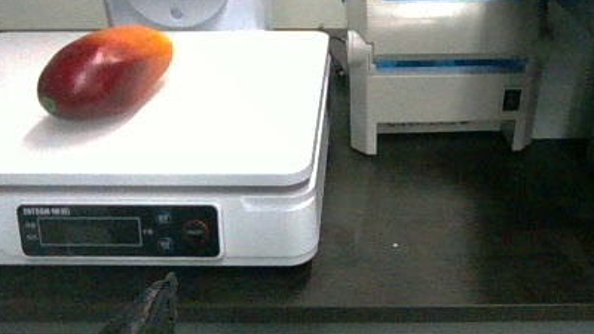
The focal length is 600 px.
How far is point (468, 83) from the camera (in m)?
0.53
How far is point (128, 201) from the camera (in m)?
0.37
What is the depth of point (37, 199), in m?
0.38
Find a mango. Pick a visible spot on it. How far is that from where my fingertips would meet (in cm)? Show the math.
Where the fingertips would meet: at (413, 295), depth ~ 10.1 cm
Mango: at (104, 69), depth ~ 40.6 cm
Ahead = object depth - fingertip depth = 40.6 - 10.1 = 30.5 cm
Right of the fingertips ~ -18.2 cm
Down from the fingertips ~ -8.5 cm
Total distance = sqrt(ahead**2 + right**2 + down**2) = sqrt(30.5**2 + (-18.2)**2 + (-8.5)**2) = 36.5 cm
